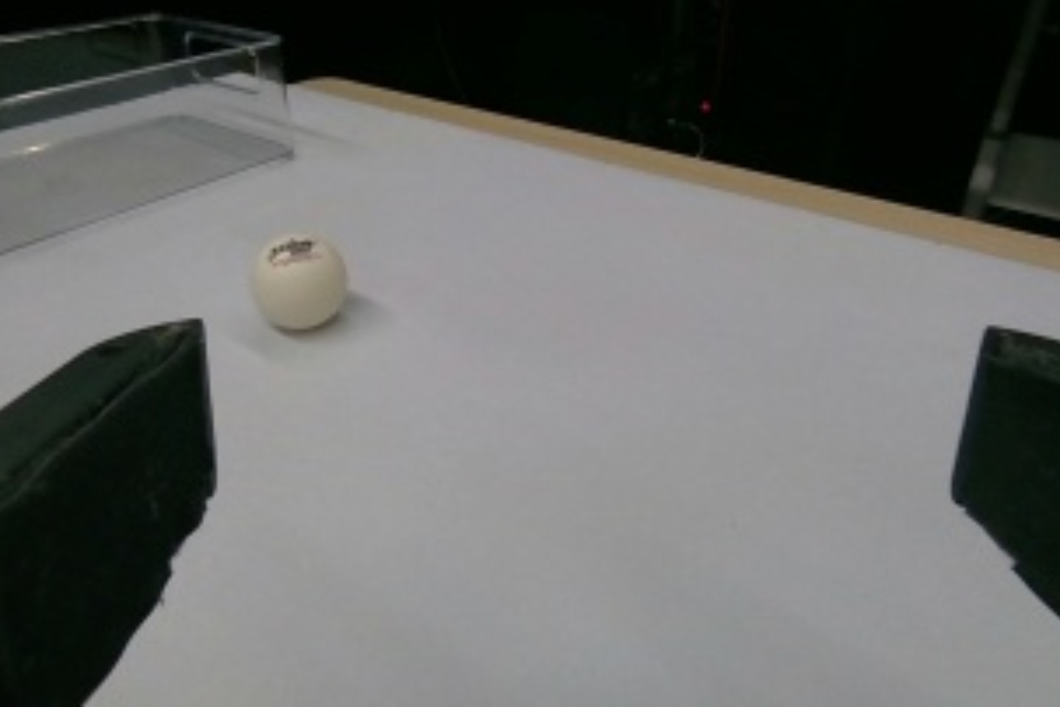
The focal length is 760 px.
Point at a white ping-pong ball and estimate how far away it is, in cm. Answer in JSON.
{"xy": [299, 274], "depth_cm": 30.4}
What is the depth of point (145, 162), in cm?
43.9
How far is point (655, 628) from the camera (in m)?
0.202
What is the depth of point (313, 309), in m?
0.312
